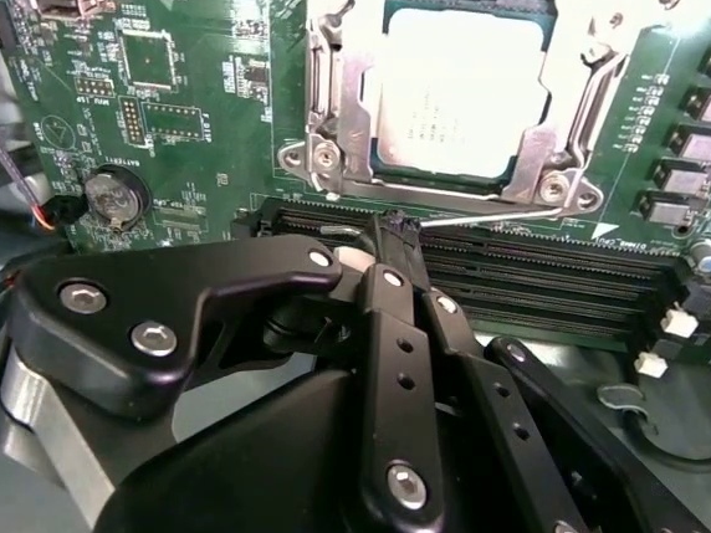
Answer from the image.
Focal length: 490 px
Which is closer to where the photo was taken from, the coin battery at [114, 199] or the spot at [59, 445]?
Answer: the spot at [59, 445]
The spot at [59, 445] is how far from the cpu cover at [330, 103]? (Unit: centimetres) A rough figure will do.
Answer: about 11 centimeters
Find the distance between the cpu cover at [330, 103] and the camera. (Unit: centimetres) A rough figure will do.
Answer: about 14 centimeters
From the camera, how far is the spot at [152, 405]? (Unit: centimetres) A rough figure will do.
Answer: about 7 centimeters
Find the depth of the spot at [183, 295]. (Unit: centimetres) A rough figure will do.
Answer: about 8 centimeters
